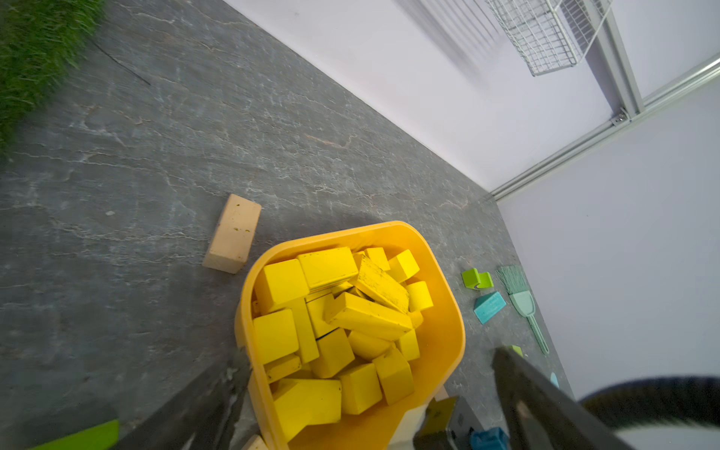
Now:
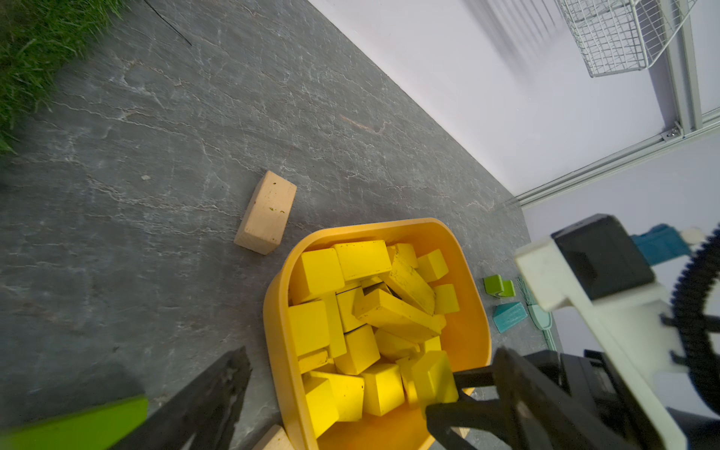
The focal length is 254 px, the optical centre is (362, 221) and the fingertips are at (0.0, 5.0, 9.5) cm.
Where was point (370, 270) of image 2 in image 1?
[335, 276]
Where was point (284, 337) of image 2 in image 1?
[249, 348]
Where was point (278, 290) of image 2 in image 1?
[241, 304]
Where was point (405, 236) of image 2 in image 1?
[374, 240]
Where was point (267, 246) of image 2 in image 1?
[235, 264]
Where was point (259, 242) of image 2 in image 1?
[226, 261]
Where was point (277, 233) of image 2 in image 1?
[243, 251]
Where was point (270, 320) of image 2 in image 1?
[240, 334]
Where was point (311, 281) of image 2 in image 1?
[274, 292]
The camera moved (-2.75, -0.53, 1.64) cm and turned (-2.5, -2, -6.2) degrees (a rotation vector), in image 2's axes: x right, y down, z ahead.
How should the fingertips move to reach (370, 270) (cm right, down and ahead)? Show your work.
Match in image 1: (335, 276)
Lens distortion: small
Corrected for the turn = (335, 276) rotated by (2.5, 2, 6.2) degrees = (339, 262)
Shift in x = 339 − 370 = -31 px
Pixels from centre = 339 − 362 = -23 px
Depth = (focal length × move right − pixels from centre × move ahead) / shift = (254 × (-2.75) − (-23) × 1.64) / (-31) = (-698.5 − (-37.72)) / (-31) = -660.78 / (-31) = 21.3 cm
Right of the camera ≈ 0.6 cm
Down from the camera ≈ 3.9 cm
Offset = (right, down, depth) − fingertips = (0.6, 3.9, 21.3) − (0.0, 5.0, 9.5) = (0.6, -1.1, 11.8) cm
Would closing now pinch that exact spot? no
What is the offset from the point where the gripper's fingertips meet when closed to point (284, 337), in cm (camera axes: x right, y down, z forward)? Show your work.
Match in image 1: (249, 348)
Lens distortion: small
Corrected for the turn = (249, 348) rotated by (2.5, 2, 6.2) degrees = (250, 321)
Shift in x = 250 − 284 = -34 px
Pixels from centre = 250 − 362 = -112 px
Depth = (focal length × move right − pixels from centre × move ahead) / shift = (254 × (-2.75) − (-112) × 1.64) / (-34) = (-698.5 − (-183.68)) / (-34) = -514.82 / (-34) = 15.1 cm
Right of the camera ≈ -4.7 cm
Down from the camera ≈ 6.5 cm
Offset = (right, down, depth) − fingertips = (-4.7, 6.5, 15.1) − (0.0, 5.0, 9.5) = (-4.7, 1.5, 5.6) cm
Would closing now pinch that exact spot? no
